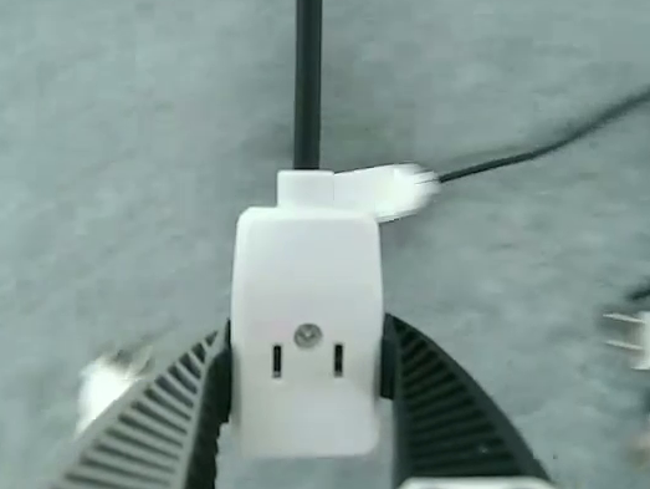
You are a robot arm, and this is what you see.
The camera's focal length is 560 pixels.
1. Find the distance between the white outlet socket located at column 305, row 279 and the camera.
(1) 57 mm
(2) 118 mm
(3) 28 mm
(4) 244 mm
2
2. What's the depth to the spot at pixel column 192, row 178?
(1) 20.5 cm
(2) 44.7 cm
1
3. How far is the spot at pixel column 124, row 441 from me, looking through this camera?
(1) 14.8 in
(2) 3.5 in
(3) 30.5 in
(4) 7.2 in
2
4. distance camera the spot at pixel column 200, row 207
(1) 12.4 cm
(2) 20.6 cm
2
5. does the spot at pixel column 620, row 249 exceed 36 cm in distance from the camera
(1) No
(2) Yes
1
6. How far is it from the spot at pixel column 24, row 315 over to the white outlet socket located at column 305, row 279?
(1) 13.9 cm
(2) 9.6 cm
1
